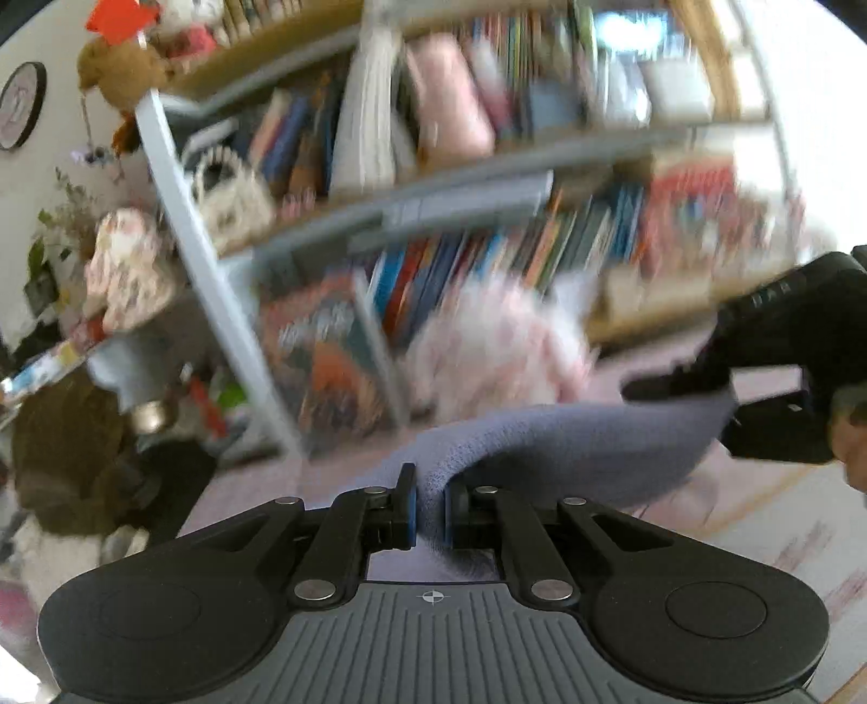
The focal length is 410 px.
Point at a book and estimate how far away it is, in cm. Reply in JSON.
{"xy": [323, 345], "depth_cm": 52.7}
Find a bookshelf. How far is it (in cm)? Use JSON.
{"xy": [176, 106], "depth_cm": 42.4}
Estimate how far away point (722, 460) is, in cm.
31.3
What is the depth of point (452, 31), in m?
0.417
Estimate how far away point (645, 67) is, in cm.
38.1
